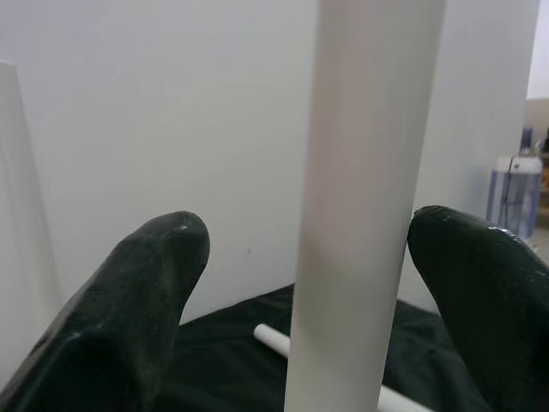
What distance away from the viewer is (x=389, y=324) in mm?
100

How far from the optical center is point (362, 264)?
0.087 meters

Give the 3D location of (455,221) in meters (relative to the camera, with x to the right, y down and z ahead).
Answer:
(0.044, 0.005, 0.083)

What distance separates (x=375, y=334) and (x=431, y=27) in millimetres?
79

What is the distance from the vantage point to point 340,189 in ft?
0.277

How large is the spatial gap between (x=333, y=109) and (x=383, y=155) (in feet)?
0.054

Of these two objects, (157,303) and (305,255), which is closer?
(157,303)

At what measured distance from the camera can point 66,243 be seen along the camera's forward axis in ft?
1.506

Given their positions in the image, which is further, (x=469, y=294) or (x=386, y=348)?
(x=386, y=348)

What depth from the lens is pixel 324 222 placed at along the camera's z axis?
8.7cm

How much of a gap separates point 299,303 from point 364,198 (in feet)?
0.116

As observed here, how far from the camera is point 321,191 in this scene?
0.284ft

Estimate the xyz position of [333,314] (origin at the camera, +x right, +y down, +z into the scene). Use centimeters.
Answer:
(1.5, 3.0, 9.0)

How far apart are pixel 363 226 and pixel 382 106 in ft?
0.094

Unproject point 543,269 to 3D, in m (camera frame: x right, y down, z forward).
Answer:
(0.049, 0.012, 0.062)

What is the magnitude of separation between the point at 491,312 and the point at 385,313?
34 millimetres

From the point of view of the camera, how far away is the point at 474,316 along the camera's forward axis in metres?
0.070

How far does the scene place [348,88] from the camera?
0.261 ft

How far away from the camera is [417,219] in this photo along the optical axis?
0.315ft

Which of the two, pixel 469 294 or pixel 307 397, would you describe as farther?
pixel 307 397
